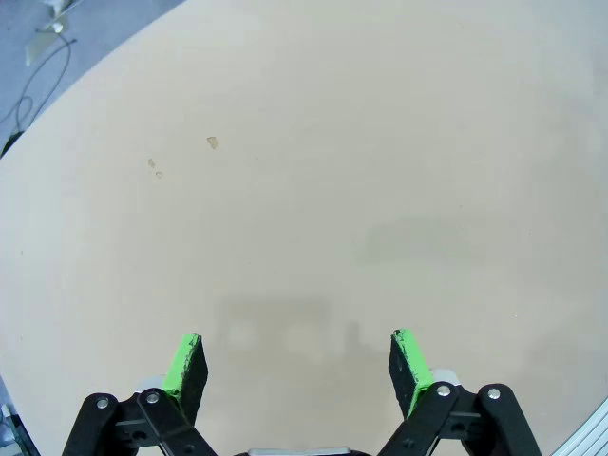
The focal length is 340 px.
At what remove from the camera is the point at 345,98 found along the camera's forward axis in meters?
0.268

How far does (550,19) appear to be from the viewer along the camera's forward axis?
263 millimetres

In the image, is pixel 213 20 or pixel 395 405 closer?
pixel 395 405

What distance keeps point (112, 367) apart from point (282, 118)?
259 millimetres

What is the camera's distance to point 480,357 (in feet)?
0.735

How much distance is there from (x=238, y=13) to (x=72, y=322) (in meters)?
0.343

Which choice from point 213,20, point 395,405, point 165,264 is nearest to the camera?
point 395,405

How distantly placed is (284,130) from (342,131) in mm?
46

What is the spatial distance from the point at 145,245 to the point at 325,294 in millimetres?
152

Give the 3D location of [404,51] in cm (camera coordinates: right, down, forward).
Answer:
(9.0, -16.2, 27.0)

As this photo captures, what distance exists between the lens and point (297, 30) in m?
0.285

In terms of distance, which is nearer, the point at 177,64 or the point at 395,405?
the point at 395,405

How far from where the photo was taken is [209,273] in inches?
10.10

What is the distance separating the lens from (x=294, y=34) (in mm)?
285

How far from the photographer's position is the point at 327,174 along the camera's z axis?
25.9 centimetres

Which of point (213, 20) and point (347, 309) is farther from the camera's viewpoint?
point (213, 20)

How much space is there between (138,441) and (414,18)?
36.8cm

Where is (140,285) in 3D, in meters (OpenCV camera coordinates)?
(-0.135, 0.044, 0.261)

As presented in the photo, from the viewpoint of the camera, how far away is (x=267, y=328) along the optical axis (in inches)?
9.65

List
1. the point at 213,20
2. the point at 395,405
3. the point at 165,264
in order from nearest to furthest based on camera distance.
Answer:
the point at 395,405
the point at 165,264
the point at 213,20

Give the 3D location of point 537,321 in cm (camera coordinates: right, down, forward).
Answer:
(18.4, 7.0, 22.2)

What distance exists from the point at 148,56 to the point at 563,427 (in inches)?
21.04

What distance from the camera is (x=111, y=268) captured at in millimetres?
267
